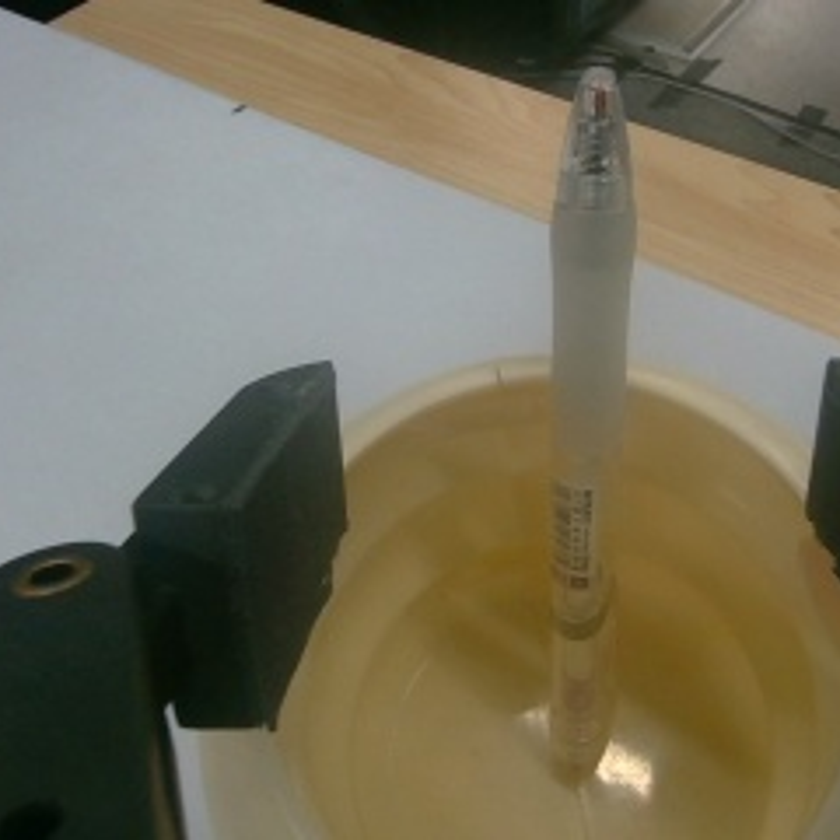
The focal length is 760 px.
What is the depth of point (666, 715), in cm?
18.1
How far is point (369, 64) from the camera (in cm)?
39.8
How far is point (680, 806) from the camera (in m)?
0.171
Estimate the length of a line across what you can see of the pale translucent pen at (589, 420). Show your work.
True size ≈ 1.0 cm
Edges: (554, 420), (621, 420)
Apparent size = 621 - 554 = 67 px
